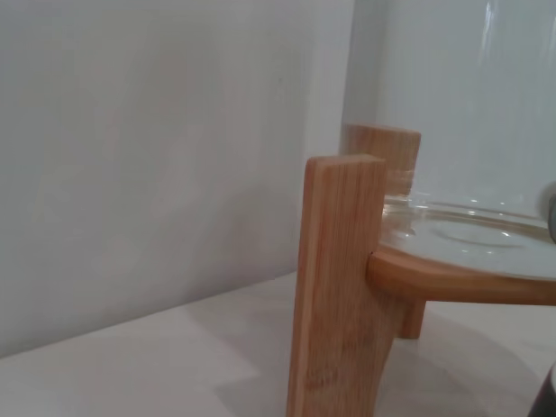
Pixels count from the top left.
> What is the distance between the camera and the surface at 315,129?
0.449 metres, roughly.
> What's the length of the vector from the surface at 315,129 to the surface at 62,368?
My estimate is 0.258 metres.
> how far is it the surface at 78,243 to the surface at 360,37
I'd say 0.209 metres.
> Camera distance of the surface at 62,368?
Approximately 0.313 metres.
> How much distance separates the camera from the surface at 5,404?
Estimated at 0.280 metres.
